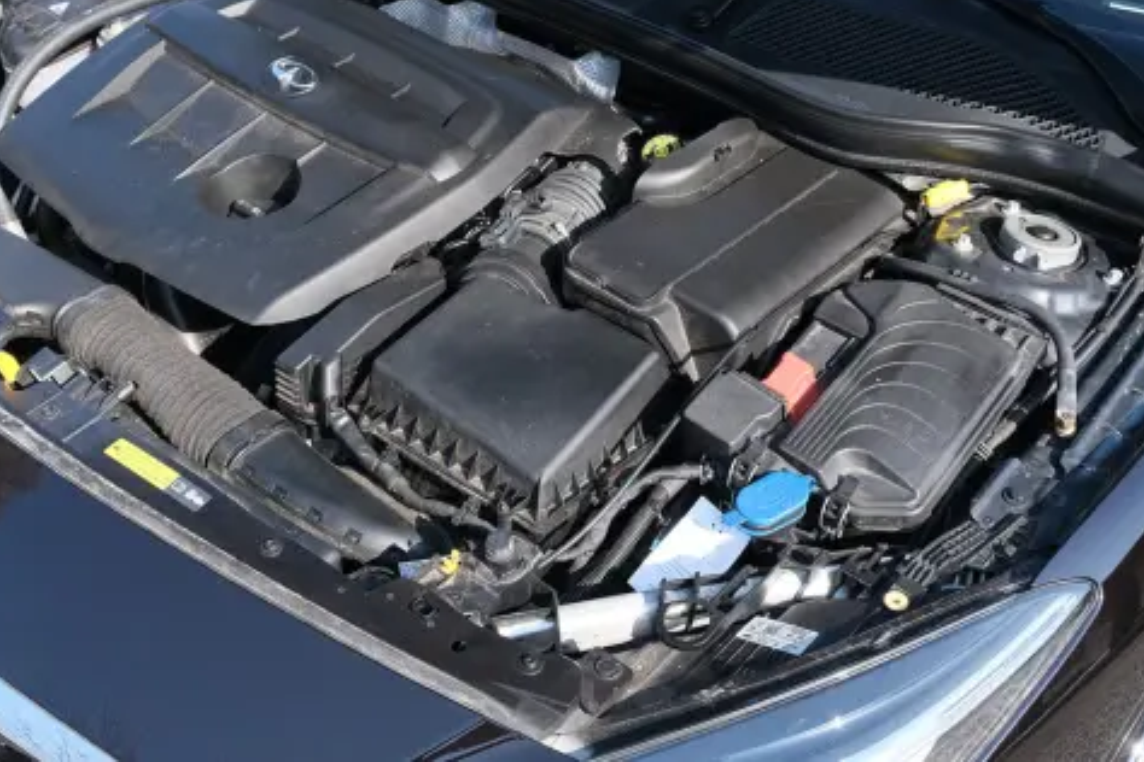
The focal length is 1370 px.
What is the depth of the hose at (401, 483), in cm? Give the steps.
Endpoints: (327, 407), (486, 532)
True span: about 17.6 cm
Apparent span = sqrt((486 - 327)^2 + (532 - 407)^2) = 202 px
Distance = focal length * true span / apparent span = 1370 * 17.6 / 202 = 119.4 cm
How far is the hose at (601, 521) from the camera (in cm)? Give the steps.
Endpoints: (554, 561), (693, 464)
True span: about 14.6 cm
Apparent span = sqrt((693 - 554)^2 + (561 - 464)^2) = 169 px
Distance = focal length * true span / apparent span = 1370 * 14.6 / 169 = 118.4 cm
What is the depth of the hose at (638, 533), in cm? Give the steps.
Endpoints: (677, 478), (587, 588)
True span: about 12.5 cm
Apparent span = sqrt((677 - 587)^2 + (588 - 478)^2) = 142 px
Distance = focal length * true span / apparent span = 1370 * 12.5 / 142 = 120.6 cm
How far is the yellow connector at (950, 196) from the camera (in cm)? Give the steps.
Endpoints: (921, 207), (969, 182)
True span: about 5.2 cm
Apparent span = sqrt((969 - 921)^2 + (207 - 182)^2) = 54 px
Distance = focal length * true span / apparent span = 1370 * 5.2 / 54 = 131.9 cm
